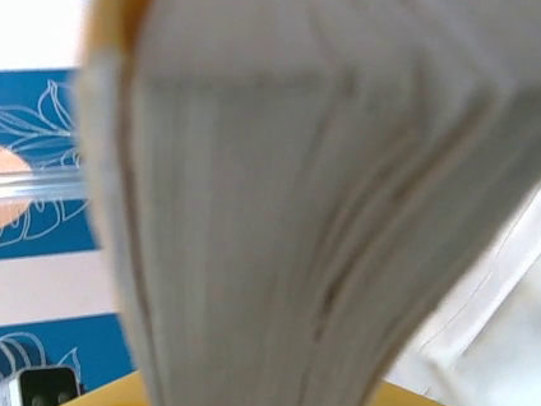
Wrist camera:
What's the distance to the point at [5, 375] from the camera position?
71.3 centimeters
What's the distance to the point at [206, 161] from the camera position?
5.3 centimeters
What's the distance to the point at [134, 383] from the camera position?
7.6 centimeters
What's the distance to the point at [15, 3] from the camera position?
52.6 centimeters
What's the distance to the point at [63, 225] from the camera position?
83.0 centimeters
What's the distance to the point at [121, 386] from the camera position?
7.6 centimeters
